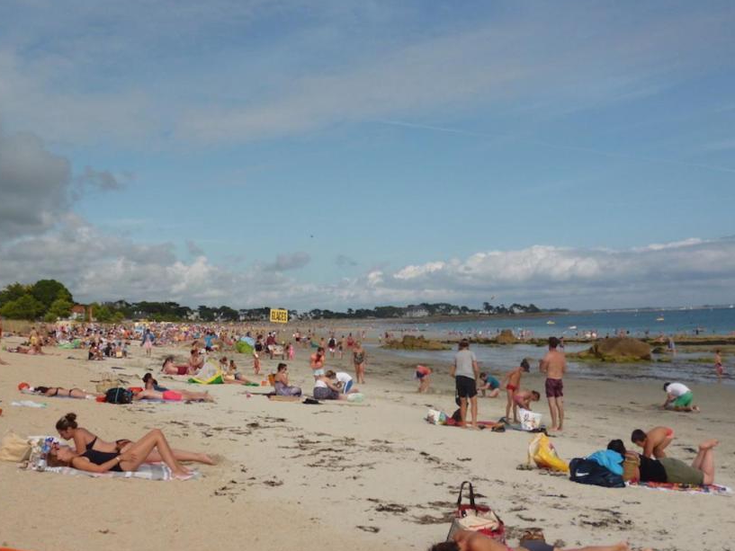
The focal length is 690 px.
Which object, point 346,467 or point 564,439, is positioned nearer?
point 346,467

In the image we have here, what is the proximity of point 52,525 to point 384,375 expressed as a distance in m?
24.5

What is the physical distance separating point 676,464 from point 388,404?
931 centimetres

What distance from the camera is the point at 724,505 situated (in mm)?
8340

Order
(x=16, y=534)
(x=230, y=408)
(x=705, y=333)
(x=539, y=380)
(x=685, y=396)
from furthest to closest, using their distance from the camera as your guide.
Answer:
(x=705, y=333) > (x=539, y=380) > (x=685, y=396) > (x=230, y=408) > (x=16, y=534)

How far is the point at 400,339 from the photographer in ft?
248

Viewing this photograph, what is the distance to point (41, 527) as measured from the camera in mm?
6344

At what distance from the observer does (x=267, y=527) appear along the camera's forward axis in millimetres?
7073

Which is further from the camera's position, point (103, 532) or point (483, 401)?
point (483, 401)

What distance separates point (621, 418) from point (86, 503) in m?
13.9

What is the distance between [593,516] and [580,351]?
1757 inches

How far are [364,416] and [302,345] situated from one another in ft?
149

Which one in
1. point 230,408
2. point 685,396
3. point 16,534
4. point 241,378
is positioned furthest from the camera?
point 241,378

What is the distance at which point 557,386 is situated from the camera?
13.8 metres

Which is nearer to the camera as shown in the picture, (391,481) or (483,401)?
(391,481)

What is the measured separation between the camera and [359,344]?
28291mm

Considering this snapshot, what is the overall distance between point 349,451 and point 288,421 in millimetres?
3276

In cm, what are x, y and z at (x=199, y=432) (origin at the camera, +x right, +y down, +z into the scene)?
(-304, 284, 1228)

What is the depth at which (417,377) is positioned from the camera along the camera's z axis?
95.1 ft

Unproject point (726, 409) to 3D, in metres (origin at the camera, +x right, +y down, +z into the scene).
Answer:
(10.01, 3.76, 19.65)

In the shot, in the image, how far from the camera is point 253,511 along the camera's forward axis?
757 centimetres

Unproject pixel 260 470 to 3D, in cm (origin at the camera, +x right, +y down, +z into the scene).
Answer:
(-150, 274, 958)

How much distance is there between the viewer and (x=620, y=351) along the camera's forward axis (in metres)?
40.9
